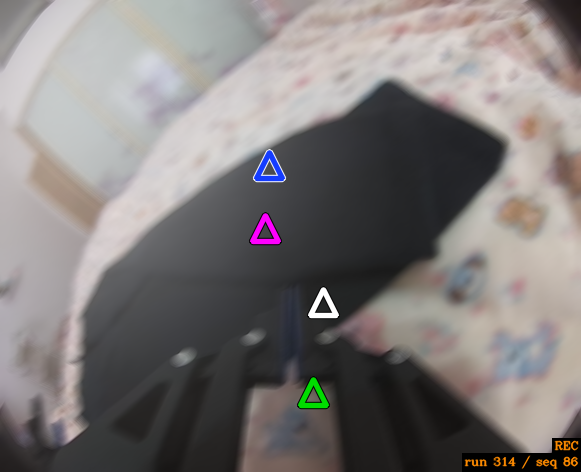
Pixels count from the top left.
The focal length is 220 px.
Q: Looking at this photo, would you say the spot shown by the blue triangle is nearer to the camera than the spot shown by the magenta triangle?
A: No.
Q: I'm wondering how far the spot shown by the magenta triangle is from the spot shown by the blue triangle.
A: Around 63 mm.
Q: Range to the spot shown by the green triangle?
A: Around 103 mm.
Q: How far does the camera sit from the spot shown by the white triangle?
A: Around 127 mm.
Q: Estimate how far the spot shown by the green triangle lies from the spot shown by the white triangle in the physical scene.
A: Around 55 mm.
